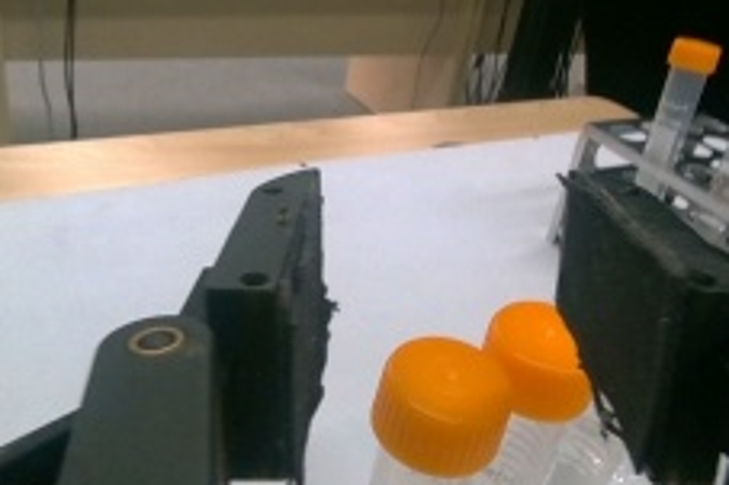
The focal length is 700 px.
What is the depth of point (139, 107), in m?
2.123
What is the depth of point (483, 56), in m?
1.894
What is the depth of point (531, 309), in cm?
11.5
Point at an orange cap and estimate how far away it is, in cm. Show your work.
Position in the image: (441, 403)
Edges: (420, 471), (462, 346)
Size in pixels = √((462 − 420)² + (471 − 346)²) = 132 px
True size ≈ 2.1 cm
Distance from the camera = focal length × true size / size in pixels = 700 × 2.1 / 132 = 11.1 cm
